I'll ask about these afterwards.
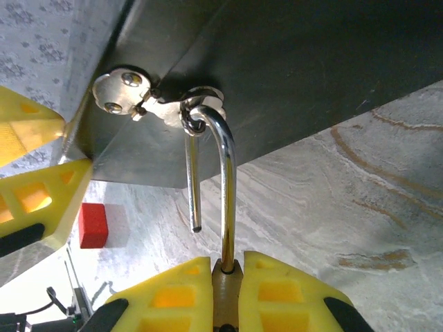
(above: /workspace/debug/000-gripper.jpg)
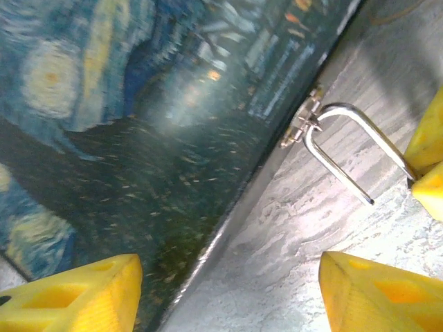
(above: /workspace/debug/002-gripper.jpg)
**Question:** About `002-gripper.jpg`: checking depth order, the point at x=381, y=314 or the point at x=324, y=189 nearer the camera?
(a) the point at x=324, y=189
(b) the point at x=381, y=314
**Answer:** b

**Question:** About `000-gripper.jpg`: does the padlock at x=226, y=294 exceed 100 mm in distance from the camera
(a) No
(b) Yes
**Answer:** a

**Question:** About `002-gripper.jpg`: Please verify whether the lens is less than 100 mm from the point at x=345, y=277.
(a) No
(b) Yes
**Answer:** b

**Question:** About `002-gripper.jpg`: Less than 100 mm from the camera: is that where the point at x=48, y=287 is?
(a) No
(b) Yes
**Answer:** b

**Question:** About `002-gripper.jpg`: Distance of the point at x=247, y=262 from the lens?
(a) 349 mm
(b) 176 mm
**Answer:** b

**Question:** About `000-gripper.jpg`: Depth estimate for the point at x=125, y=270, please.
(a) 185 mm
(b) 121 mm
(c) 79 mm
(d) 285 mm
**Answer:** d

